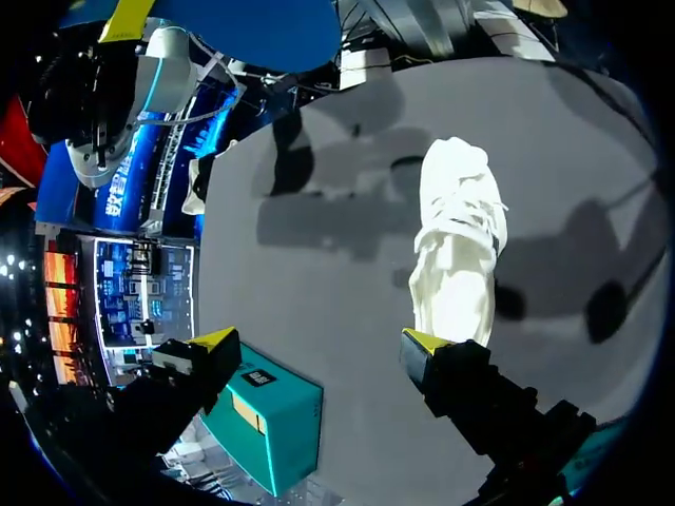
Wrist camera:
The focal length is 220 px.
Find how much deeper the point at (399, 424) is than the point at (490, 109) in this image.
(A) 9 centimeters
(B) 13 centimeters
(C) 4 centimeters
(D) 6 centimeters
(D) 6 centimeters
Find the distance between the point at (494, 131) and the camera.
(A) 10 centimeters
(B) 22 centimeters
(B) 22 centimeters
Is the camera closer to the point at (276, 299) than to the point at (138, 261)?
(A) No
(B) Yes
(B) Yes
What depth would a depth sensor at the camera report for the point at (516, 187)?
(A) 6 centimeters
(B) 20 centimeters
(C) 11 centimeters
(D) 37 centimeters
(B) 20 centimeters
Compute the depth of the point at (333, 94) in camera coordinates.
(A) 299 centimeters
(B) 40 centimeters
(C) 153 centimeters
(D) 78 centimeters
(B) 40 centimeters
